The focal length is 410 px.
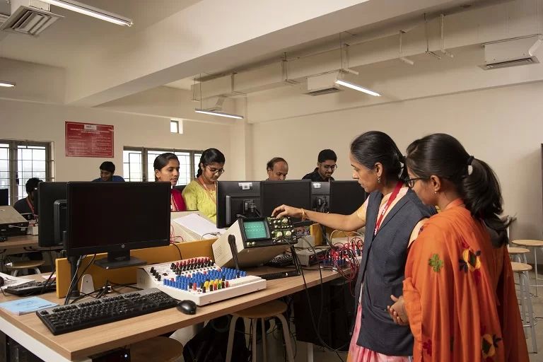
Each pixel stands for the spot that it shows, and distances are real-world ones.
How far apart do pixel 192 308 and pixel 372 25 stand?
4630 mm

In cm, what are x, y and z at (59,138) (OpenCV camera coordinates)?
(-341, -68, 655)

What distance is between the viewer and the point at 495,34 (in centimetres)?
451

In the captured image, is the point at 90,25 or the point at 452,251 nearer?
the point at 452,251

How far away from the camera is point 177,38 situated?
4621 millimetres

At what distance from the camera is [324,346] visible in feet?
8.36

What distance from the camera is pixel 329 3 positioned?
3.24m

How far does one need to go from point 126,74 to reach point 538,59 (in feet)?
16.6

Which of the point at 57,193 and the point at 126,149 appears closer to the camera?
the point at 57,193

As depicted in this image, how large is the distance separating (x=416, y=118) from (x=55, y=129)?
578 cm

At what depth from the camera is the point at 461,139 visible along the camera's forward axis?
607 centimetres

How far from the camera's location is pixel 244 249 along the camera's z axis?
6.17ft

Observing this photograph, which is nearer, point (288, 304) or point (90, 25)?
point (288, 304)

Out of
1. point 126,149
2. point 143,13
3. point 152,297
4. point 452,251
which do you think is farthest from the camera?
point 126,149

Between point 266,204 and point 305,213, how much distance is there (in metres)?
0.32

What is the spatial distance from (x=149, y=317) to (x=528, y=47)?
14.9 ft

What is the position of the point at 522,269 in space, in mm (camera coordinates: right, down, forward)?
(1859, 658, 3020)

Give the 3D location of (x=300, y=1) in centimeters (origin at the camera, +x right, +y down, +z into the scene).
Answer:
(24, -151, 344)

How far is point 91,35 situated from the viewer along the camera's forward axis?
528 cm

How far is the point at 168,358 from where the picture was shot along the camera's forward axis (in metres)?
1.71

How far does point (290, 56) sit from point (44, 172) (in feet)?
14.4

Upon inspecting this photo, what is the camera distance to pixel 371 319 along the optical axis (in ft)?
4.72

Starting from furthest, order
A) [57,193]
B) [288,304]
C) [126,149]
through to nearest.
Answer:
[126,149] → [288,304] → [57,193]
